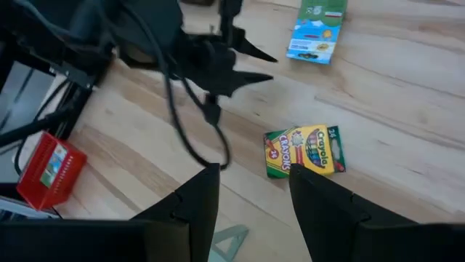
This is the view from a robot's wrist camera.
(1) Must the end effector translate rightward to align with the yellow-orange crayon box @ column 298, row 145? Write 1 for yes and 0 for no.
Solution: 1
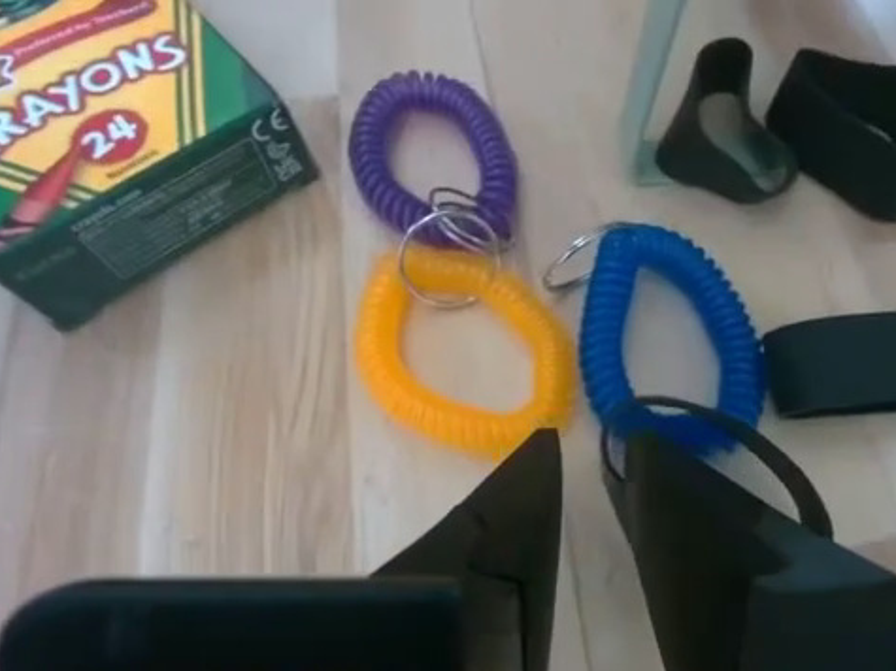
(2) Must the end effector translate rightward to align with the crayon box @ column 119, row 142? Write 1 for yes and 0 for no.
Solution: 0
